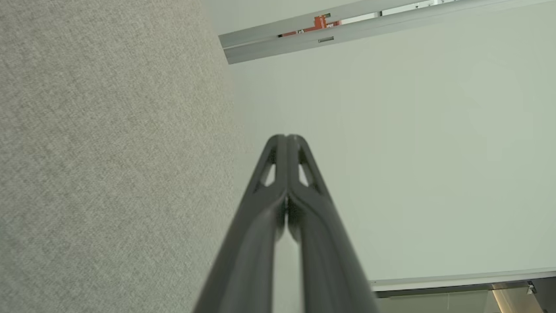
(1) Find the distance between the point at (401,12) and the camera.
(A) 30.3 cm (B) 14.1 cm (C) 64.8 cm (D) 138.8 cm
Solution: C
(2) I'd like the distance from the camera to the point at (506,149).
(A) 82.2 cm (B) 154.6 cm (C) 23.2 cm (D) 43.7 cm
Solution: A
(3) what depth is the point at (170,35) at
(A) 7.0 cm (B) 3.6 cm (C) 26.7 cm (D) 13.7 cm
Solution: C
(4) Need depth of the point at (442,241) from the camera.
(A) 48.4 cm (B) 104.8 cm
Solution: B
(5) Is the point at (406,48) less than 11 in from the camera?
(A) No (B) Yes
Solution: A
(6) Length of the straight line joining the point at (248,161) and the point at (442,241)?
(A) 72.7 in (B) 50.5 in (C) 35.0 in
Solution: C
